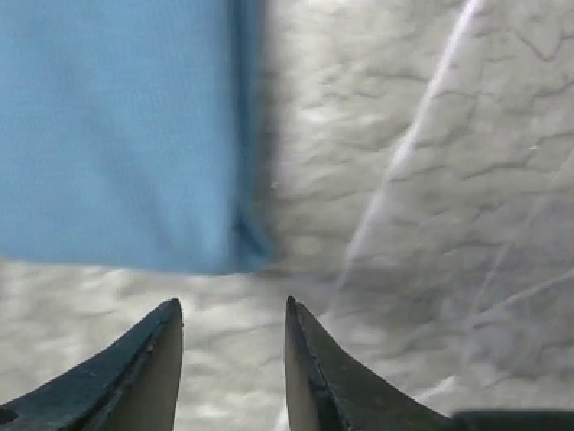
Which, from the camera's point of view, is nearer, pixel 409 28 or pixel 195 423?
pixel 409 28

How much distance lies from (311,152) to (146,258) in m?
0.053

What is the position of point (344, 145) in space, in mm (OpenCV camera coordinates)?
(14, -18, 146)

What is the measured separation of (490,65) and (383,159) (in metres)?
0.032

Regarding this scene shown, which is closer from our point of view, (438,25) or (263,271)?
(438,25)

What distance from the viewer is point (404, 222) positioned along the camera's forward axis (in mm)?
148

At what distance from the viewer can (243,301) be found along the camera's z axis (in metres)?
0.170

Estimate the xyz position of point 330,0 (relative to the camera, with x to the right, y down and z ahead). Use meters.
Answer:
(0.010, -0.050, 0.136)

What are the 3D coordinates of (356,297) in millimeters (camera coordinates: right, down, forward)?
(19, 23, 159)

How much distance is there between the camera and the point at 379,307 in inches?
6.21

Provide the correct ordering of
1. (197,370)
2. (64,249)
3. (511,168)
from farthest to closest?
1. (197,370)
2. (64,249)
3. (511,168)

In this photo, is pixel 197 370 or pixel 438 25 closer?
pixel 438 25

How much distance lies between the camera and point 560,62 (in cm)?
12.8

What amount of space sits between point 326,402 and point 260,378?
9.9cm

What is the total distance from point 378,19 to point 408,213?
0.047m

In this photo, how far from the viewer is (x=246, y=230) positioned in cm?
15.2

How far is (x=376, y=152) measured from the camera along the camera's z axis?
14.5cm

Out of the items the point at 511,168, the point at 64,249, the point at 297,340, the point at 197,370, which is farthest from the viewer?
the point at 197,370

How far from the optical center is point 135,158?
14.4 cm

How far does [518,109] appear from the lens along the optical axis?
133mm

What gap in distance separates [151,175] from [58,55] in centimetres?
3.7

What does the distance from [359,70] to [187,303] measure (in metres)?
0.087

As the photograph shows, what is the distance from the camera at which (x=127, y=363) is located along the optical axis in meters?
0.098
